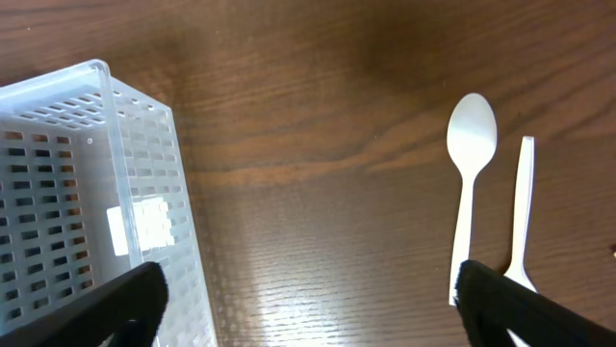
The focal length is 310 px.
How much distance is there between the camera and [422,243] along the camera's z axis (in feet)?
0.833

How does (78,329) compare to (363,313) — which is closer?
(78,329)

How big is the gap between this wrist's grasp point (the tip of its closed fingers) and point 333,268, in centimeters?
17.8

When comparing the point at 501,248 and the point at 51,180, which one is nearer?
the point at 501,248

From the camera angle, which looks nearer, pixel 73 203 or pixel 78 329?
pixel 78 329

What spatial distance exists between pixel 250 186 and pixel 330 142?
0.263 ft

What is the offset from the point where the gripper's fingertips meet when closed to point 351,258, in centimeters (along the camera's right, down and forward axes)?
(3.9, 3.8, 16.8)

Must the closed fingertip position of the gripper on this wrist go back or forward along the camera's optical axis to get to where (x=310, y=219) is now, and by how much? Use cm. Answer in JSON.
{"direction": "forward", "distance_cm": 17.3}

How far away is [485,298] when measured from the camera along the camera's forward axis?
0.080 m

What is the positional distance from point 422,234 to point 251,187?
14.9 centimetres

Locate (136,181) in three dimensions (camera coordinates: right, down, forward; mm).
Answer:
(-115, 6, 211)

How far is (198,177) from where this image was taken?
11.19 inches

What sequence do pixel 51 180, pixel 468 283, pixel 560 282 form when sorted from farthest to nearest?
pixel 51 180, pixel 560 282, pixel 468 283

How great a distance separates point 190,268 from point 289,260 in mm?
83

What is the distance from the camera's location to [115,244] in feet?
0.961

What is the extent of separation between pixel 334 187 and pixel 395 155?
5.6cm

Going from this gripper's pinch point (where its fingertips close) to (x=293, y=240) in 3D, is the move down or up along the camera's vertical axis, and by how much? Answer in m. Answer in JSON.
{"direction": "down", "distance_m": 0.024}

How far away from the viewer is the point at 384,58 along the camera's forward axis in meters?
0.259

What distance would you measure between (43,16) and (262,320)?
0.365 metres

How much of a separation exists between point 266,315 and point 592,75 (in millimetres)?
324

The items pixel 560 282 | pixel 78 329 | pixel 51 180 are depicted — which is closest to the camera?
pixel 78 329

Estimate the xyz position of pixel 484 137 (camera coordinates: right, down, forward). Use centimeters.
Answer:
(14.1, -2.7, 24.4)

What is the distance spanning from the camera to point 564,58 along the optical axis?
23.8cm

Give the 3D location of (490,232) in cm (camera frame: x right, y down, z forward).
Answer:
(14.7, 4.8, 24.6)

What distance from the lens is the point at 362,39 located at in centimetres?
26.2

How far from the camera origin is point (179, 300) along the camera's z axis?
0.235 m

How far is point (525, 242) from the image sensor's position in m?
0.240
